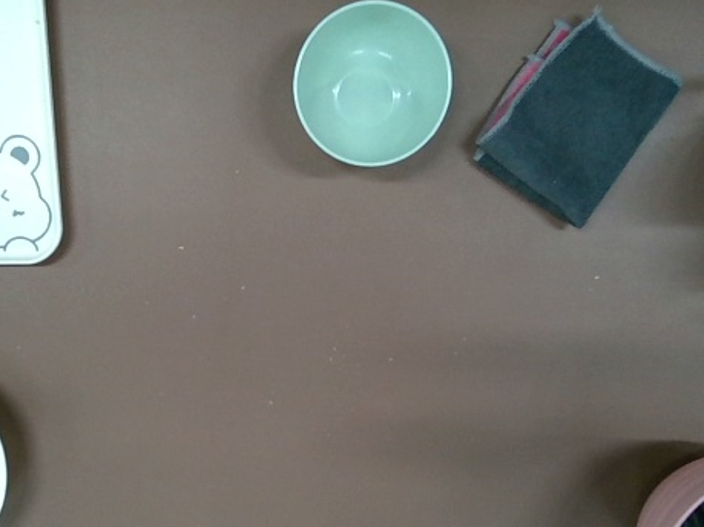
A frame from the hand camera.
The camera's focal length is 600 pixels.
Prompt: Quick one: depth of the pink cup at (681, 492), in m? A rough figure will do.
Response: 0.50

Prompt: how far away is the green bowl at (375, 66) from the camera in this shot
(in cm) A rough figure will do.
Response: 48

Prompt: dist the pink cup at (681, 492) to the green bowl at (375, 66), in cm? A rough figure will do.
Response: 44

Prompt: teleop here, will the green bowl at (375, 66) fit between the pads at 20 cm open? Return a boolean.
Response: true

